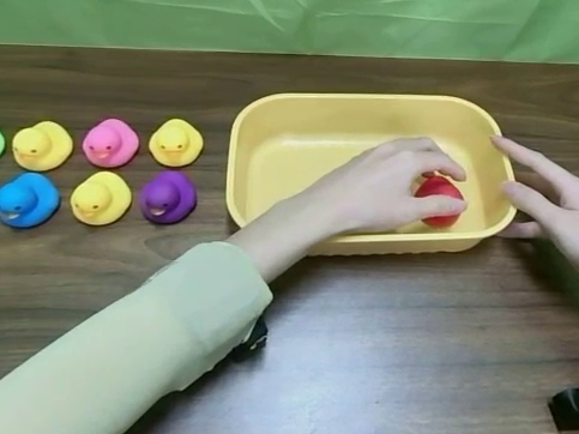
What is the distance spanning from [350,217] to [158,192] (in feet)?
0.572

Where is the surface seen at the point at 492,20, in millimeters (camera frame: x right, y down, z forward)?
(216, -232, 548)

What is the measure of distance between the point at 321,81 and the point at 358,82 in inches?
1.61

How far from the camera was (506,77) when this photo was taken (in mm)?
614

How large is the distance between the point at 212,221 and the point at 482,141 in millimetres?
265

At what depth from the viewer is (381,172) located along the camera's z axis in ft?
1.396

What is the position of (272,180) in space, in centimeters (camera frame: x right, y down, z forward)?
(-1.5, -4.0, 55.0)

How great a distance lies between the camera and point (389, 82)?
1.970ft

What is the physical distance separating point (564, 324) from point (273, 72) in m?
0.405

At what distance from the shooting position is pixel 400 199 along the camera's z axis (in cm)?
43.2

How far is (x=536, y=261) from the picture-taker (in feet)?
1.633

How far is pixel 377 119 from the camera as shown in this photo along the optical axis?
0.542 metres

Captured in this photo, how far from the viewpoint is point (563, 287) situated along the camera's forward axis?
487 millimetres

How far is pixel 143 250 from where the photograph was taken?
0.509m

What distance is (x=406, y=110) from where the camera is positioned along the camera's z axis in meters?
0.532

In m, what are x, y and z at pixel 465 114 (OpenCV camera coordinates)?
(0.168, -0.108, 0.512)

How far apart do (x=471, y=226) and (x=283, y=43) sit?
29.5 cm
